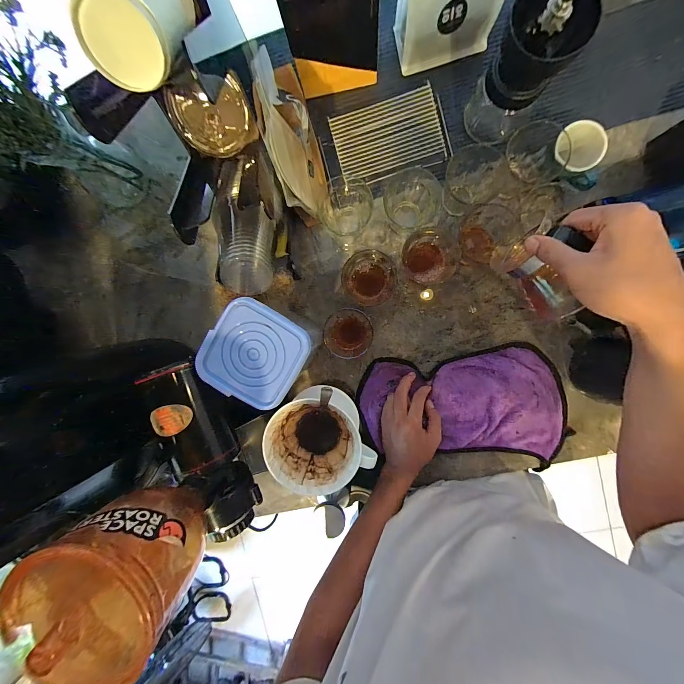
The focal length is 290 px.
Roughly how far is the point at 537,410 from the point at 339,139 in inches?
20.57

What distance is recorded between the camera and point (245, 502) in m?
0.357

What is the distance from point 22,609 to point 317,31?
61.9cm

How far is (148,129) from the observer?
501mm

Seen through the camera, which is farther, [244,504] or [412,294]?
[412,294]

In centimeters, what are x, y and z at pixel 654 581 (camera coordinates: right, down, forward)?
(24.2, 18.6, 22.6)

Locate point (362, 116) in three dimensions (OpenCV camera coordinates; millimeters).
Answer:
(30, -332, 428)

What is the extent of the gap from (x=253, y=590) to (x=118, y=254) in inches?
70.23

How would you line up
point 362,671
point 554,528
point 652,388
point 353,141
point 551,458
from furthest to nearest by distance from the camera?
point 551,458 > point 353,141 > point 554,528 > point 652,388 > point 362,671

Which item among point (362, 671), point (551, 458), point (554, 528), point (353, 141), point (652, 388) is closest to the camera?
point (362, 671)

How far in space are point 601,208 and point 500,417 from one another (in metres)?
0.336

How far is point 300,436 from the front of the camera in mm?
562

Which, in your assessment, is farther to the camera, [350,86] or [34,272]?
[34,272]

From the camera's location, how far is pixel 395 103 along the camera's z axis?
0.423 metres

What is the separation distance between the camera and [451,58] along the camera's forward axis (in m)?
0.448

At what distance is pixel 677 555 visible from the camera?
0.243m

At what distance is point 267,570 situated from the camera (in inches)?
61.63

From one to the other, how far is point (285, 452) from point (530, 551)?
27.3cm

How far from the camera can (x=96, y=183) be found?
1.549 ft

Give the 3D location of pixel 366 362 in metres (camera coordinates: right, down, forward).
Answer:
(0.042, 0.035, 0.503)

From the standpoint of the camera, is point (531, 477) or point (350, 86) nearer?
point (350, 86)

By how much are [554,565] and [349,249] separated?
1.510 ft

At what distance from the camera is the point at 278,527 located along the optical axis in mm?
1578
